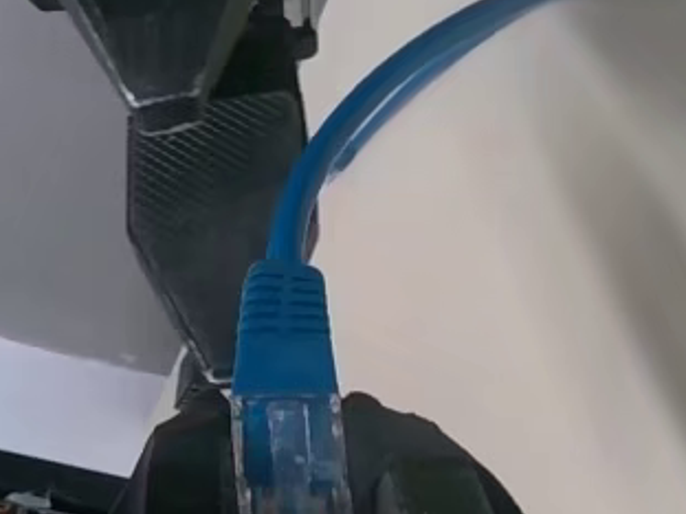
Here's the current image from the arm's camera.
Taking depth into account, the surface at (25,343) and the surface at (640,233) are 829mm apart.
The depth at the surface at (258,174) is 134mm.
The additional distance from the camera to the surface at (640,233), beyond the surface at (242,433), is 144mm.
The distance separating the surface at (396,455) and the surface at (462,495) is roughly 10mm.
The surface at (25,343) has a depth from the camera of 931mm.
